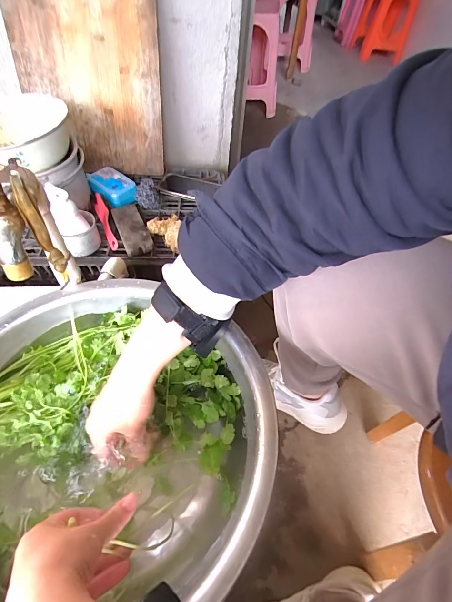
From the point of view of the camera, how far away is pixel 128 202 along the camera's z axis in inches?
28.66

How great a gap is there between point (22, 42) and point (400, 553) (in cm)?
110.2

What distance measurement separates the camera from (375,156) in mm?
196

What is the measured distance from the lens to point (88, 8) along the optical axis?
1.975 ft

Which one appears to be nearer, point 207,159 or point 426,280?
point 426,280

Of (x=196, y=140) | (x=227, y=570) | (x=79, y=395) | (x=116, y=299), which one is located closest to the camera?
(x=227, y=570)

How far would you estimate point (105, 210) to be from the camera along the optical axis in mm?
686

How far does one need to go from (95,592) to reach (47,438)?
16.0 cm

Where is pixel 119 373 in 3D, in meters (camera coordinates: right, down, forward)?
(-0.112, 0.077, 0.329)

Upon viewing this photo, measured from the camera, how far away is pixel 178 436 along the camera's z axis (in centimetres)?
37.4

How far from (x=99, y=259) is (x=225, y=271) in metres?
0.445

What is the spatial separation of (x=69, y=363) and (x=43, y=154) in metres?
0.384

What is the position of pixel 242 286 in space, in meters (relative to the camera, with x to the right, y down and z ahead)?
(0.015, -0.013, 0.282)

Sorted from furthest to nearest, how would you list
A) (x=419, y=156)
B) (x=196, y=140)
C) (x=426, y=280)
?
(x=196, y=140)
(x=426, y=280)
(x=419, y=156)

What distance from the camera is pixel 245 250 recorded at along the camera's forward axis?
0.874ft

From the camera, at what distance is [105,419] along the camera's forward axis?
330mm

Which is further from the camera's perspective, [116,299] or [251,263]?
[116,299]

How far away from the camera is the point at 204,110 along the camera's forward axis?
835mm

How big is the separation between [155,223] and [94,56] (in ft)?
1.208

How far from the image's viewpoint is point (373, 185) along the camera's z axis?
0.204 m

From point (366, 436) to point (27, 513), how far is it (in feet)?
2.128

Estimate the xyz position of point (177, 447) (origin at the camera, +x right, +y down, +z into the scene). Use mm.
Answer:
(-57, 172, 366)

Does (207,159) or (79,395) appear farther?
(207,159)
